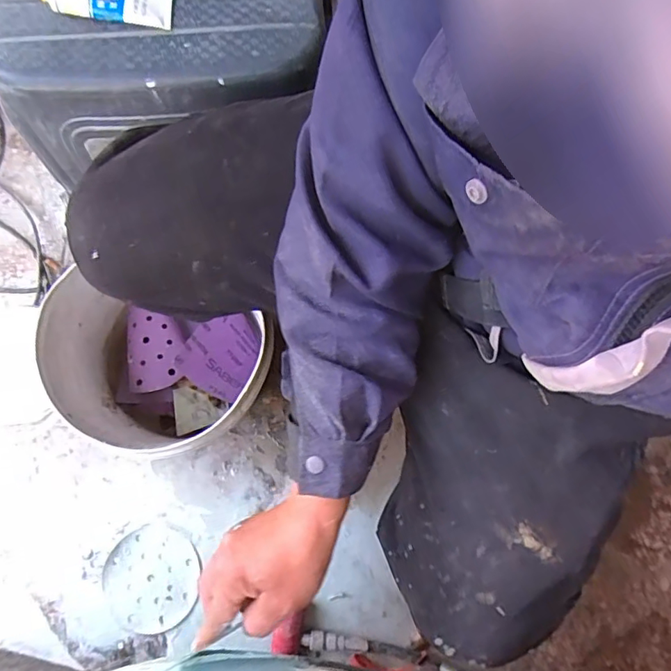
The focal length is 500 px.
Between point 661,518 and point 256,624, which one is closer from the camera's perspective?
point 256,624

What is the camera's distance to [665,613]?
0.795 metres

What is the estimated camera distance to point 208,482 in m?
0.778

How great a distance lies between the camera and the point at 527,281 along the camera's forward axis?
0.877 feet

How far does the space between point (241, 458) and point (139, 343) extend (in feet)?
0.794

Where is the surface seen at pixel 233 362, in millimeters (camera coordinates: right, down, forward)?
(-149, 39, 721)

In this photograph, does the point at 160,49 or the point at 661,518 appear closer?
the point at 160,49

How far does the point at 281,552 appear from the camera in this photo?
416mm

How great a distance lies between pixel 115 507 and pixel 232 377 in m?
0.279

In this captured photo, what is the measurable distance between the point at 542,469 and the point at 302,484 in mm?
216

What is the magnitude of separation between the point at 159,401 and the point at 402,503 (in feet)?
1.178

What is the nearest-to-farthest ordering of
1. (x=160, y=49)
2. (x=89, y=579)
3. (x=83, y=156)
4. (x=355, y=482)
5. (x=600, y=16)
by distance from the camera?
(x=600, y=16) < (x=355, y=482) < (x=160, y=49) < (x=83, y=156) < (x=89, y=579)

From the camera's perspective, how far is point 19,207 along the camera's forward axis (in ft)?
2.737

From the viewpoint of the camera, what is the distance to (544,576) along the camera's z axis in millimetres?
472

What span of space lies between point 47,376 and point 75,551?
34.7 centimetres

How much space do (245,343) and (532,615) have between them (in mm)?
470

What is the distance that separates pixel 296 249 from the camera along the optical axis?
0.360m

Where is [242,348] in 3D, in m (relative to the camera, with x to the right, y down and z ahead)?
(-0.138, 0.018, 0.730)

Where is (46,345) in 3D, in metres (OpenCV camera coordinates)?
(-0.333, 0.011, 0.556)

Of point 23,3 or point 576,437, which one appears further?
point 23,3

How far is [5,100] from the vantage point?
559mm

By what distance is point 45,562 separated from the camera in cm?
74.2

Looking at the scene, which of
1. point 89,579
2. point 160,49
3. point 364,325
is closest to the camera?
point 364,325
